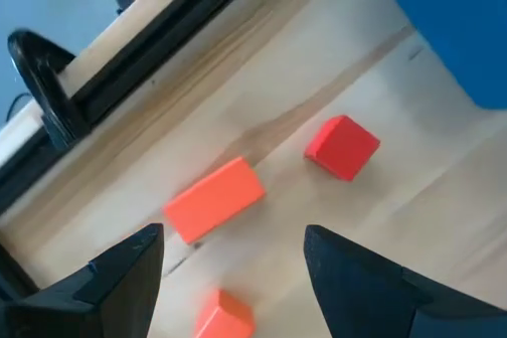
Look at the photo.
[INFO] the red cube at x=342, y=147 side relative to gripper (left/right): right
[INFO] jaws-to-orange-red cube at x=223, y=321 translation: left by 0.2 cm / down by 9.9 cm / forward by 7.0 cm
[INFO] the oblong block ahead of fingertips along the gripper's axis: 8.9 cm
[INFO] fingertip plane to the red cube at x=342, y=147: 9.5 cm
